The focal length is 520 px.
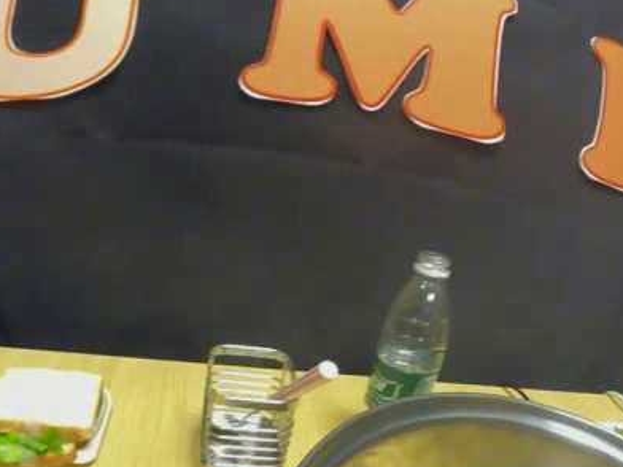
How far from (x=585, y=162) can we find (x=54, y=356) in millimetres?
840

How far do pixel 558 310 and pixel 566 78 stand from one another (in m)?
0.42

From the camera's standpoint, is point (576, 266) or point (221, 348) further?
point (576, 266)

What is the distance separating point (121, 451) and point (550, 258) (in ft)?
2.24

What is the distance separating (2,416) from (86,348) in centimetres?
35.6

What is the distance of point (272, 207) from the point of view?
688mm

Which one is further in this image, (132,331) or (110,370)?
(132,331)

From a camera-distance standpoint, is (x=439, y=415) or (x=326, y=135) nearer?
(x=439, y=415)

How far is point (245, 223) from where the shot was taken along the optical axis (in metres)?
0.69

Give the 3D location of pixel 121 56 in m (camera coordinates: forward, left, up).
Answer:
(0.608, 0.225, 0.281)

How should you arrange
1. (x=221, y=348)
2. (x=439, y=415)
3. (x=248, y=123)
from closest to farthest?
(x=439, y=415), (x=221, y=348), (x=248, y=123)

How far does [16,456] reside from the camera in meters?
0.32

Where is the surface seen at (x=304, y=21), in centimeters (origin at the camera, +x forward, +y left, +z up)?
(63.2, -0.8, 32.8)

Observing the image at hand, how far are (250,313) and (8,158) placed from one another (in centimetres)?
42.9

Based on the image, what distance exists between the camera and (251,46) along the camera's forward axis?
63.5cm

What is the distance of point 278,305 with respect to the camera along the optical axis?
0.72 metres

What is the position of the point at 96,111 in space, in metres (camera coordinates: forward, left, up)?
(0.624, 0.269, 0.200)

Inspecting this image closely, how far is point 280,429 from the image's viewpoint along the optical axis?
0.40 meters

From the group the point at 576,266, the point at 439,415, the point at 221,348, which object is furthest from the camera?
the point at 576,266

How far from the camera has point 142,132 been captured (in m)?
0.64

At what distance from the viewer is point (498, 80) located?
2.210 ft

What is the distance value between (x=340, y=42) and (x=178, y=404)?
0.56 m

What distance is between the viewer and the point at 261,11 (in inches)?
24.53
